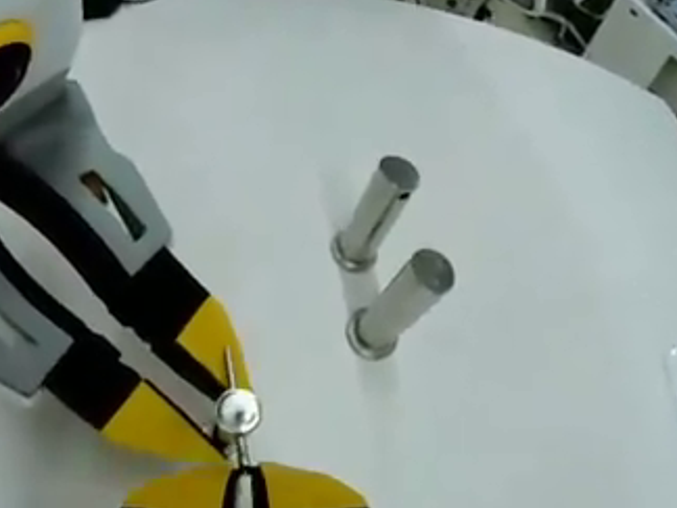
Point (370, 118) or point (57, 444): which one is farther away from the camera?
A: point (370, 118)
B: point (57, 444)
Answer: A
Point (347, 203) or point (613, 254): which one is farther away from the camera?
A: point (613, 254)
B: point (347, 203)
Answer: A
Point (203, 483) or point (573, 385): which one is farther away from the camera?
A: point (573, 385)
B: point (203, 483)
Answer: A
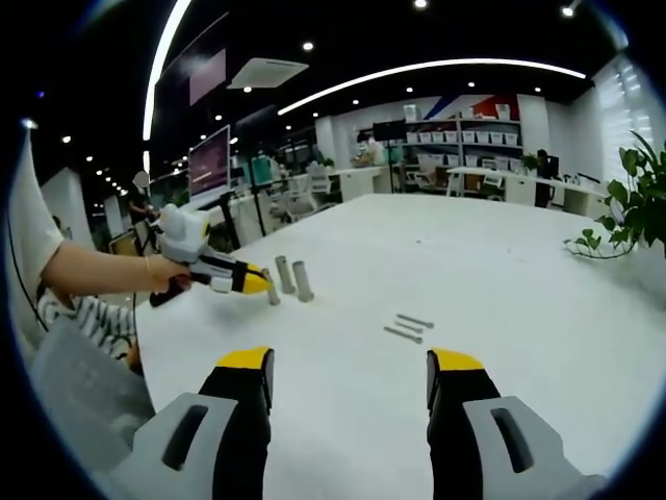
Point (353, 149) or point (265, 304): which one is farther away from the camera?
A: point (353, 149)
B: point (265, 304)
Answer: A
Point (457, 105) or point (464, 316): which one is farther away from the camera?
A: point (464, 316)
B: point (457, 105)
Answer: B
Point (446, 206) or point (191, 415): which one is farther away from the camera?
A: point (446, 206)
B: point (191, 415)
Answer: A
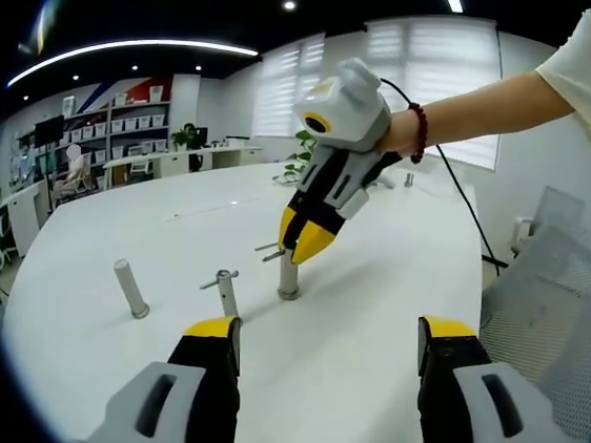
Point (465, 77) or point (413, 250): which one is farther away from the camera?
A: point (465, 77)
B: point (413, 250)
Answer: A
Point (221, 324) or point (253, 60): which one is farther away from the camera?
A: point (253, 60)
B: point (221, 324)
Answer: A
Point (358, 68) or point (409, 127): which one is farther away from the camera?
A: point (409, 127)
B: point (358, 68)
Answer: A
